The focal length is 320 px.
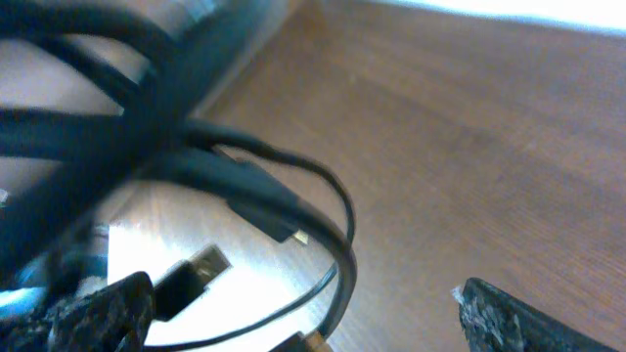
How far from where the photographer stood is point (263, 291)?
1.364 feet

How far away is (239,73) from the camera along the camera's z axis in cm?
81.1

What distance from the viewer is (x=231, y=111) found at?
2.390 ft

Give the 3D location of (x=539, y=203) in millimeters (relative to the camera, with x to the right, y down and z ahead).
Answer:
(204, 25, 280)

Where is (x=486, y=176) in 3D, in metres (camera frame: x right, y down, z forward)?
(0.178, 0.001, 0.319)

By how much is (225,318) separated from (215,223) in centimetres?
17.2

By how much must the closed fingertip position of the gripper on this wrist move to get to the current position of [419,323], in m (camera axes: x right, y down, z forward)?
(0.100, 0.101, 0.194)

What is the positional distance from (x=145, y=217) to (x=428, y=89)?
65.4 cm

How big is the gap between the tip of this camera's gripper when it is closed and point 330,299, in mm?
280

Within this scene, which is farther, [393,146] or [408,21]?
[408,21]

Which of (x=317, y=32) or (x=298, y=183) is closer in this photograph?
(x=298, y=183)

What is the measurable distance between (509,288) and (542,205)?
0.080 metres

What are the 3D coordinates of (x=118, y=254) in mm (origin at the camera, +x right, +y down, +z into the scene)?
(-435, 181, 716)

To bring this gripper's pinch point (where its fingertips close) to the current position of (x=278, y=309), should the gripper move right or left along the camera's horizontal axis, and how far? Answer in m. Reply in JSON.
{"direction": "left", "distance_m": 0.039}

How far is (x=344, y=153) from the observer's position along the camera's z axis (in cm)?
45.2

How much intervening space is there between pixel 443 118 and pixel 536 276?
19.8 cm

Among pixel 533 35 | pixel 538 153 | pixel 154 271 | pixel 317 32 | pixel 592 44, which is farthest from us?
pixel 317 32

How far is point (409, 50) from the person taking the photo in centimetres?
47.9

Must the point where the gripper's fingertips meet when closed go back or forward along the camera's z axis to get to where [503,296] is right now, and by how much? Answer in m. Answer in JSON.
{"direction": "back", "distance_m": 0.018}

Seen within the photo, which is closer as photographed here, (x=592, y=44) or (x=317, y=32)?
(x=592, y=44)

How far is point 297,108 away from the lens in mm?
578

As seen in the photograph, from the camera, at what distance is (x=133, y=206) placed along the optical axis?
801mm

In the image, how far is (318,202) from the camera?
1.422ft

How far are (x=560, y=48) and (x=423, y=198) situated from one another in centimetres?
21.8

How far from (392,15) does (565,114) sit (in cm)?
34.3

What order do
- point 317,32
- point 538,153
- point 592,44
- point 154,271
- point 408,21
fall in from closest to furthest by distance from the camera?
point 538,153, point 592,44, point 408,21, point 154,271, point 317,32

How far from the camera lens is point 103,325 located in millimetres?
71
